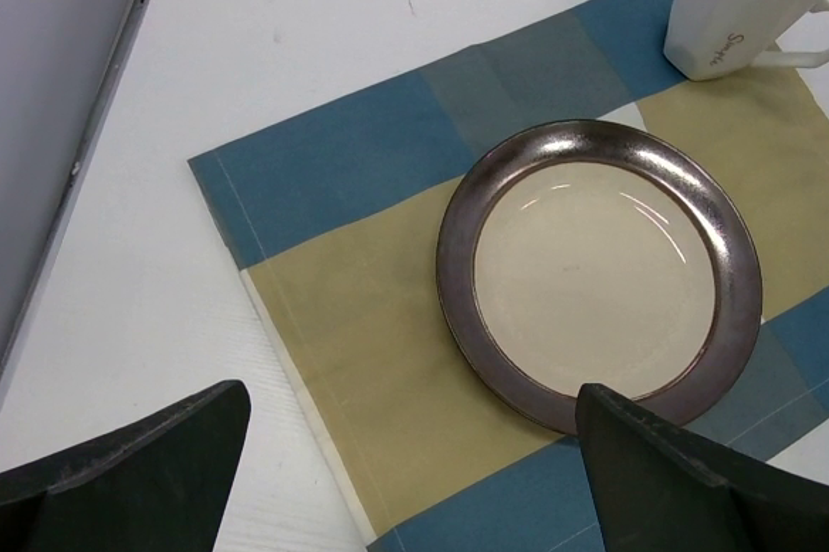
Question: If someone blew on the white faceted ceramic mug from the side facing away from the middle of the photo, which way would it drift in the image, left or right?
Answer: Left.

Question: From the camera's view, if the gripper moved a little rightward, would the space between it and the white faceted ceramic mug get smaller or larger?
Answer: Smaller.

